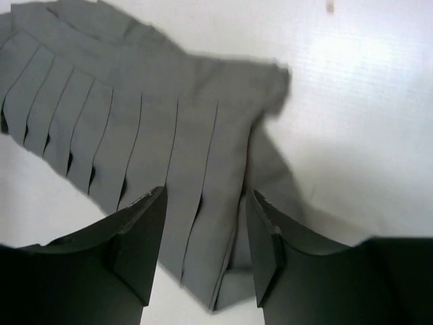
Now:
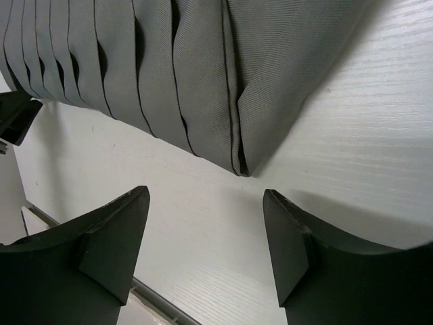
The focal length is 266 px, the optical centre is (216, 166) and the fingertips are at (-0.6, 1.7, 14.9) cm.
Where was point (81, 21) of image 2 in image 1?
[115, 158]
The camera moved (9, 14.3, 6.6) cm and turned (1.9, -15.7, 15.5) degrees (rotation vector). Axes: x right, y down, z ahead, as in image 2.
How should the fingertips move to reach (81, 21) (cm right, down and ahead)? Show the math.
Same point in image 1: (115, 158)
Lens distortion: small
Without the rotation = (115, 158) rotated by (-1.9, 15.7, -15.5) degrees = (194, 183)
Shift in y = 183 - 21 = 162 px
Pixels from centre = 183 - 166 = 17 px
Depth = (focal length * move down - pixels from centre * move ahead) / shift = (266 * 14.3 - 17 * 6.6) / 162 = (3803.8 - 112.2) / 162 = 3691.6 / 162 = 22.8 cm
Right of the camera ≈ -11.8 cm
Down from the camera ≈ -12.6 cm
Offset = (right, down, depth) - fingertips = (-11.8, -12.6, 22.8) - (-0.6, 1.7, 14.9) = (-11.2, -14.3, 7.9) cm
Would the fingertips close on that exact spot? no
